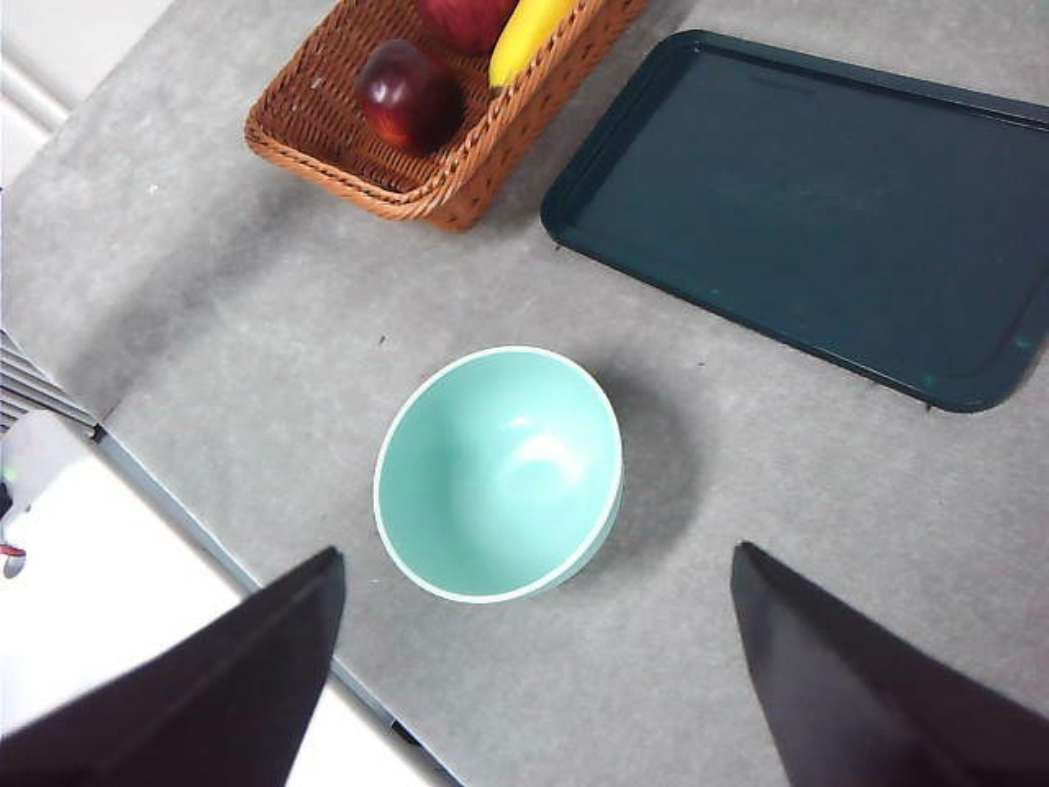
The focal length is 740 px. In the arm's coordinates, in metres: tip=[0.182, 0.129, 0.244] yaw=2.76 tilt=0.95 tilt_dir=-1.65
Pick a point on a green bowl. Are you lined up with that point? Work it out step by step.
Green bowl: pixel (500, 473)
Going straight down, the gripper lands at: (741, 716)
Offset right in the image ≈ -0.105 m
Offset up in the image ≈ 0.117 m
Image right, in the arm's axes = (cos(yaw), sin(yaw)) = (cos(2.76), sin(2.76)) = (-0.928, 0.372)
Image up, in the arm's axes = (-sin(yaw), cos(yaw)) = (-0.372, -0.928)
Move = offset right * image right + offset up * image up = -0.105 * (-0.928, 0.372) + 0.117 * (-0.372, -0.928) = (0.054, -0.148) m
Target = tip + move = (0.182, 0.129) + (0.054, -0.148) = (0.236, -0.019) m
Length of the move = sqrt(0.054^2 + (-0.148)^2) = 0.158 m
Lined up (within 0.02 m)? 0.158 >= 0.02, so no
